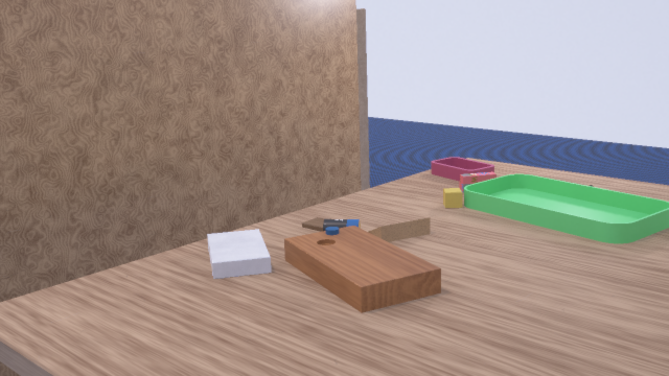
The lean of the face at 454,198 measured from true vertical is 0°.
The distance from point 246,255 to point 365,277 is 18.2 centimeters.
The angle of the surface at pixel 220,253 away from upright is 90°.
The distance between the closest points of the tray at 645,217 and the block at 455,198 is 0.5 centimeters.
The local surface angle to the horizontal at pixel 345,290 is 90°.
